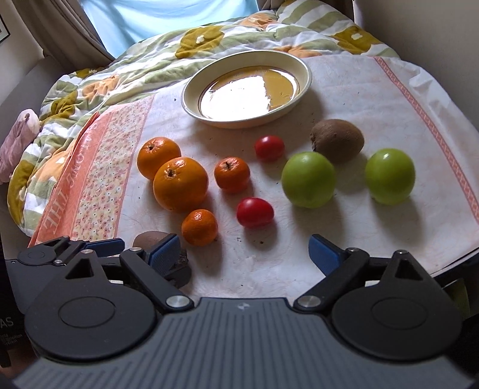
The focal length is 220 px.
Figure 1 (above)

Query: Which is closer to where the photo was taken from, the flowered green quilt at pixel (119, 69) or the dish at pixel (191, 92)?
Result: The dish
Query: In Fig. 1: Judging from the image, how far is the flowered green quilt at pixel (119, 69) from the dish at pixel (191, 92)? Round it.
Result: Roughly 41 in
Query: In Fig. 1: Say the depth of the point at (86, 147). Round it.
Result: Roughly 15 in
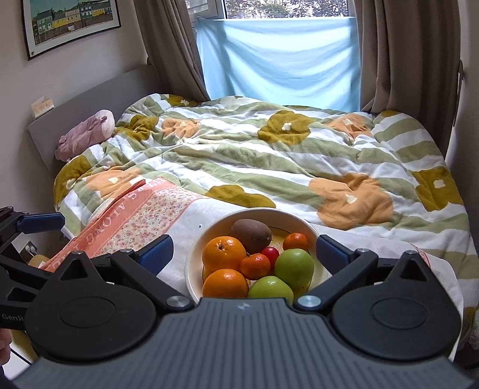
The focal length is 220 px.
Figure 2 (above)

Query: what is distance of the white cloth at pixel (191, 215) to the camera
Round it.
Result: Roughly 17 in
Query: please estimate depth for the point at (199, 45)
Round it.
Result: Roughly 58 in
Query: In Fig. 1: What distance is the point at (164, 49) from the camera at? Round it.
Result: Roughly 37 in
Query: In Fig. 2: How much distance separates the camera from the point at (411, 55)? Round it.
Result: Roughly 28 in
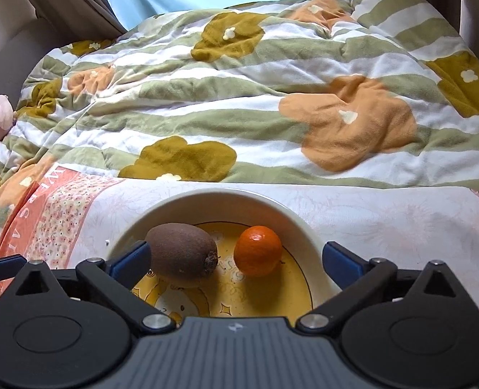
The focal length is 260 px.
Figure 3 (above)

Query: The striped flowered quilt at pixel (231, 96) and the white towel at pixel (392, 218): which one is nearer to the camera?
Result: The white towel
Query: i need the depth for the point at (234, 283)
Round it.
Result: Roughly 8 in
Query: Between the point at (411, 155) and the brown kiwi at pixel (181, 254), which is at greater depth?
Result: The point at (411, 155)
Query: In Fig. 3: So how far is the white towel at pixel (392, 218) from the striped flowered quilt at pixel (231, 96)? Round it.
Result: Roughly 20 in
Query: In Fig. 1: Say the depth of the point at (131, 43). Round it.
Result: Roughly 50 in
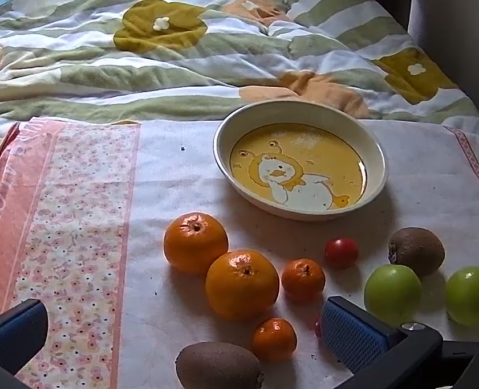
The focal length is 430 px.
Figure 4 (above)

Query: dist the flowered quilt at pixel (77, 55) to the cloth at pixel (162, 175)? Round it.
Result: Roughly 28 in
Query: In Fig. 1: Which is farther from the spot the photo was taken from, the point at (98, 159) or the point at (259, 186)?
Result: The point at (98, 159)
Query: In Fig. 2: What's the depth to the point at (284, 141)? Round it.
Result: Roughly 36 in
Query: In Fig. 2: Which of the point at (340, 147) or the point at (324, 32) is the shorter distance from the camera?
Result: The point at (340, 147)
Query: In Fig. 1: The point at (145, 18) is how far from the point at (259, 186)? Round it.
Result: Roughly 64 in
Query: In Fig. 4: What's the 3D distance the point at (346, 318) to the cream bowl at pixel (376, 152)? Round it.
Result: Roughly 15 in
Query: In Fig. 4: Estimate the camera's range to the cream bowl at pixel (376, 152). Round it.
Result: Roughly 19 in
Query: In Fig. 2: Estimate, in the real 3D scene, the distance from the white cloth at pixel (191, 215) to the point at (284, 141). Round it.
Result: Roughly 24 in
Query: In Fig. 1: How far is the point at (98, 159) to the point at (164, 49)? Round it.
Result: Roughly 35 in
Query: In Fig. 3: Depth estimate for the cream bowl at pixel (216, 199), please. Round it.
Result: Roughly 9 in
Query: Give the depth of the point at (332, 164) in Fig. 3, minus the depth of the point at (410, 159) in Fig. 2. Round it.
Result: -11 in
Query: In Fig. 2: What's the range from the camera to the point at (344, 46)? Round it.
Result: Roughly 42 in
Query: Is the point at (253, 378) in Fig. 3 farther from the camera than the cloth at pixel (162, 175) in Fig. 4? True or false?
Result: False
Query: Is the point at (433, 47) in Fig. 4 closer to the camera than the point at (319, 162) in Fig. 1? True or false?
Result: False
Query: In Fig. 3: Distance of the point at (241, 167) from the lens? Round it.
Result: Roughly 19 in
